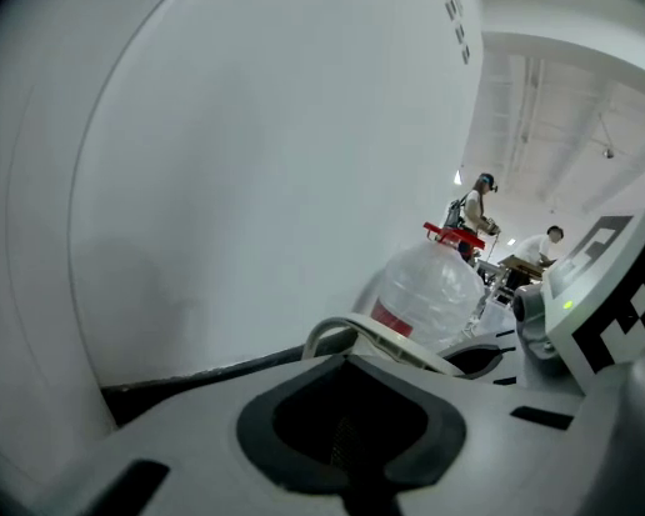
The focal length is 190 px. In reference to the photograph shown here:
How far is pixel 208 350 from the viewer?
0.901ft

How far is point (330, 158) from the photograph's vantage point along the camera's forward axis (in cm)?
30.7

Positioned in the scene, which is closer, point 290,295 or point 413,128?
point 290,295

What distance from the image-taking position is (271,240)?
0.29 m

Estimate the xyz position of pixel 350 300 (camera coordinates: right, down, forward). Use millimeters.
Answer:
(81, 124, 536)

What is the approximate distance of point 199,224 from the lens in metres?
0.21

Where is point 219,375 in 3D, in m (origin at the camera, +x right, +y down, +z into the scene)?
(-0.197, 0.217, 0.299)

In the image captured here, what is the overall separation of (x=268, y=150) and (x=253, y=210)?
0.08m

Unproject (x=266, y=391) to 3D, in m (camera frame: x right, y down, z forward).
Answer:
(-0.024, 0.056, 0.068)

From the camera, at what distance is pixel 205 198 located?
20.6 centimetres

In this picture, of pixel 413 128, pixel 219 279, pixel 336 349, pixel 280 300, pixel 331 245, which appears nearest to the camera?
pixel 219 279

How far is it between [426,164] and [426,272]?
0.41 m

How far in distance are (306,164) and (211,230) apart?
6.69 inches

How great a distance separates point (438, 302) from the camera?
385mm

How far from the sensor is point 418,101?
40.5 cm

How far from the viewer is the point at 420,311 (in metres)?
0.40

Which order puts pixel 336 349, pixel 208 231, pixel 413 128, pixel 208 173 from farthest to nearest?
pixel 336 349
pixel 413 128
pixel 208 231
pixel 208 173

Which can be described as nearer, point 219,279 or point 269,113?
point 269,113

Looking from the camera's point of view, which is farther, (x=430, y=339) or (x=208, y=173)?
(x=430, y=339)

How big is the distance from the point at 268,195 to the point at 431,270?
38.7 centimetres

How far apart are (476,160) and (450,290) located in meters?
5.44

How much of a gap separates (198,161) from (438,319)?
52.5 cm

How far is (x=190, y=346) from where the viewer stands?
0.25 metres
